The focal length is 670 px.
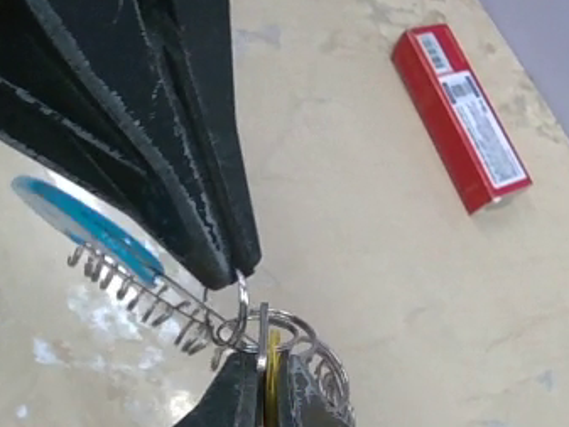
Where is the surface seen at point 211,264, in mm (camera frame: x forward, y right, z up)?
(156, -17, -12)

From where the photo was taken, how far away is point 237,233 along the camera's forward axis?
0.511 ft

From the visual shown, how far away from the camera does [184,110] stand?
0.14 m

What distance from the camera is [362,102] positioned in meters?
0.67

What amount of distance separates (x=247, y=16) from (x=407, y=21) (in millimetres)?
172

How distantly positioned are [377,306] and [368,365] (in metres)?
0.05

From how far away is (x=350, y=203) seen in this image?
0.62 metres

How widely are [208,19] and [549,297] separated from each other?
58.0 cm

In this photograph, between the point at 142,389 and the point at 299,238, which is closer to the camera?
the point at 142,389

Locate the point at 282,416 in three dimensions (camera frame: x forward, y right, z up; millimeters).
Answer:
(103, 0, -32)

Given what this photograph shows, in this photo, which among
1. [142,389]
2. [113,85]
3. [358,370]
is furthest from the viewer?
[358,370]

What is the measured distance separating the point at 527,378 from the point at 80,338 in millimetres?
394

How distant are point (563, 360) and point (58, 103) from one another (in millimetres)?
581

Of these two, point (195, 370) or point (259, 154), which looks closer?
point (195, 370)

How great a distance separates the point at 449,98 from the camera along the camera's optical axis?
0.64 meters

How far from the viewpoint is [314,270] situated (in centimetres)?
58.5

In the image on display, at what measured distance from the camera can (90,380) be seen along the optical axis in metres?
0.50

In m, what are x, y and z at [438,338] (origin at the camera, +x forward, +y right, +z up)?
(0.588, 0.137, -0.112)

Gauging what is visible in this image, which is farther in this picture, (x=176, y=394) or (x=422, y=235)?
(x=422, y=235)

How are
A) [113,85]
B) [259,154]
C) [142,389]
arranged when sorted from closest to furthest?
[113,85]
[142,389]
[259,154]

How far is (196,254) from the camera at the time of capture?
0.15 meters

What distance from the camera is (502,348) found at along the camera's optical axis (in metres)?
0.60

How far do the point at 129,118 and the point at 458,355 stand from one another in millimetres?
517
